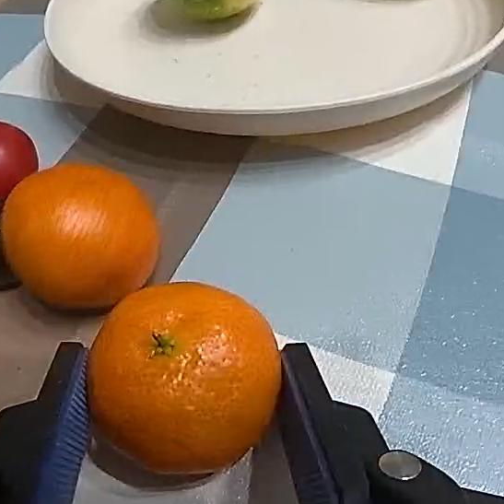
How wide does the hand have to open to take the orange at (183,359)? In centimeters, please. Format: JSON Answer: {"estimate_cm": 3.9}
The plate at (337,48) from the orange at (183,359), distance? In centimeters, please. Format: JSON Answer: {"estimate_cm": 15.0}
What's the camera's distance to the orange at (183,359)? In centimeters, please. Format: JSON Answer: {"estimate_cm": 10.4}
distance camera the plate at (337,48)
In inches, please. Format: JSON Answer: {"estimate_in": 8.1}
